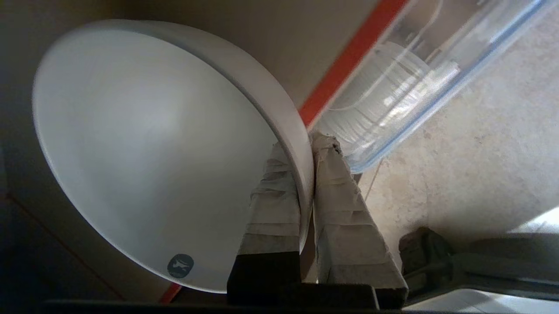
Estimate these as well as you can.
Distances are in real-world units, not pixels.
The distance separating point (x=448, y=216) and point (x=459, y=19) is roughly 49.8 cm.
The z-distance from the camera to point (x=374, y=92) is 30.6 cm.
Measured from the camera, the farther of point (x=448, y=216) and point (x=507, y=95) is point (x=448, y=216).
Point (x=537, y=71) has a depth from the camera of 45.3 cm.
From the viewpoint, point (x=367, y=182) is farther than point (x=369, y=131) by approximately 35.5 cm.
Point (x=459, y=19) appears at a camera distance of 25.4 cm.
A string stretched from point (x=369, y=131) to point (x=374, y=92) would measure 4.4 cm.
